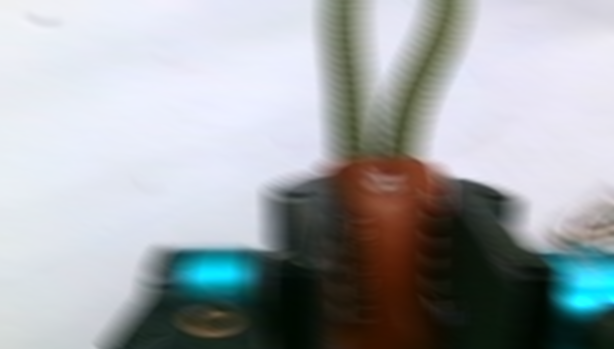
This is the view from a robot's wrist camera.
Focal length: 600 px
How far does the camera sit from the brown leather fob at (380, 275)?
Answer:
Depth: 9.6 centimeters.
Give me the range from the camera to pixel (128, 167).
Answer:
It's about 25.4 centimeters away.
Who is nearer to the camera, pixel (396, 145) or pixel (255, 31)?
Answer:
The closer one is pixel (396, 145).
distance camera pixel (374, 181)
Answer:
About 10.3 centimeters.
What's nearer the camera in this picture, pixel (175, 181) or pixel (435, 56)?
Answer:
That would be pixel (435, 56).
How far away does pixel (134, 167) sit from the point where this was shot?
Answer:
Close to 25.5 centimeters.
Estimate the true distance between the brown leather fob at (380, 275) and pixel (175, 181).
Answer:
Roughly 17.4 centimeters in a straight line.
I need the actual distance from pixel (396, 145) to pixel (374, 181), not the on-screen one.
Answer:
Best guess: 1.2 centimeters.
